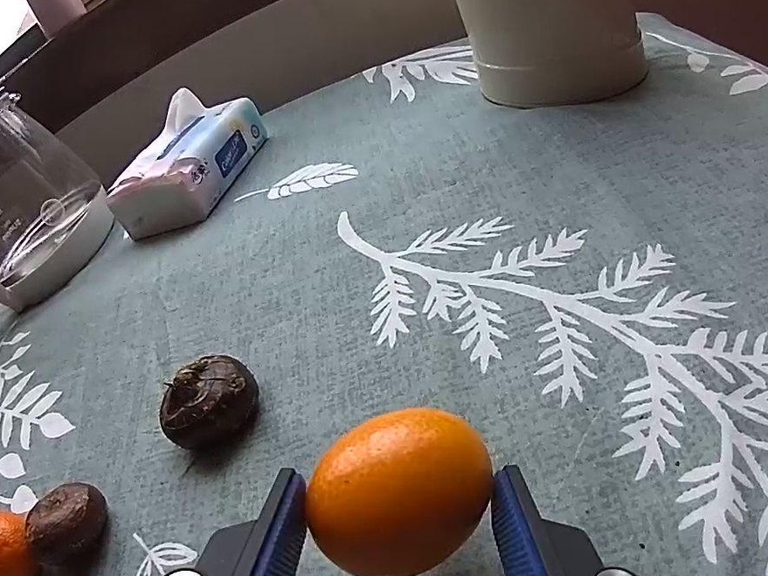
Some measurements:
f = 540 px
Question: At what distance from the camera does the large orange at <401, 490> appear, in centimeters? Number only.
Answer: 11

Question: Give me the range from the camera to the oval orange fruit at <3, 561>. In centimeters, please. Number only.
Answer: 17

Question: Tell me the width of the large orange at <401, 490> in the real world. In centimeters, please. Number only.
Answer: 4

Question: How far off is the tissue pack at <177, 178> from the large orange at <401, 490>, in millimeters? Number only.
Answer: 329

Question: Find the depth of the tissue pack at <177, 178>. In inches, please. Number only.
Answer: 14

